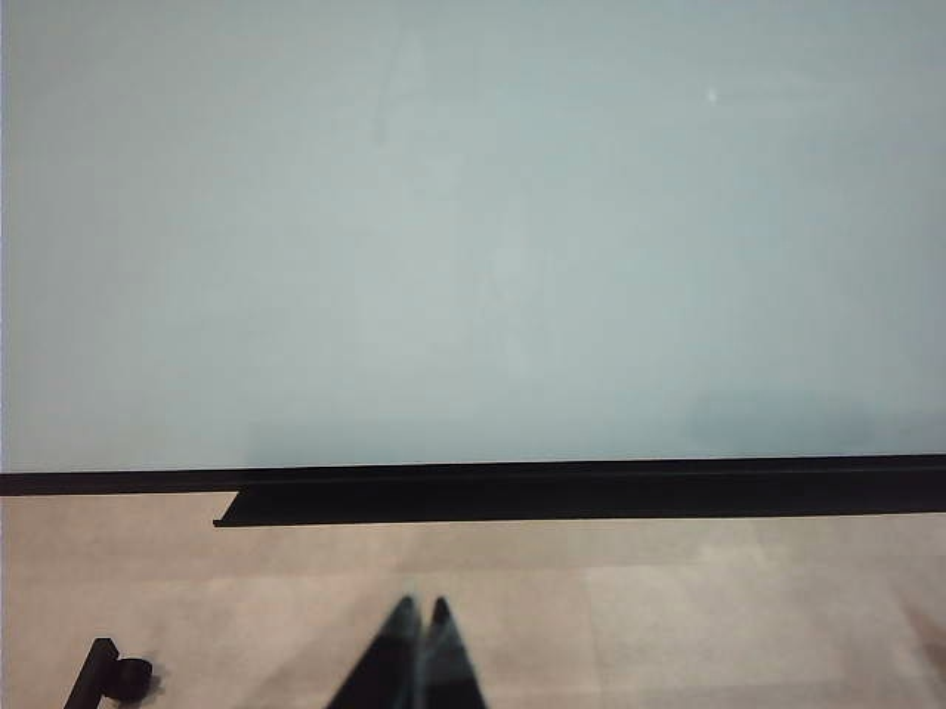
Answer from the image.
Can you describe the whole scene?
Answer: A large, pale, blank panel fills most of the view, edged along the bottom by a black frame with a black ledge sticking out. Below it is a light tan floor, with a black caster wheel on a dark leg at the lower left. Two dark, blurry pointed gripper tips reach in from the bottom of the picture.
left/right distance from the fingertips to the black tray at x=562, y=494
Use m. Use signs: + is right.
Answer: +0.055
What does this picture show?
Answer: It shows the lower part of a blank whiteboard-like panel with a black frame and ledge, above a light tan floor, with dark gripper tips at the bottom edge.
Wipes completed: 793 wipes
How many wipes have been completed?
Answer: 793 wipes
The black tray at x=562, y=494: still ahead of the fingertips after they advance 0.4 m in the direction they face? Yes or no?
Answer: No
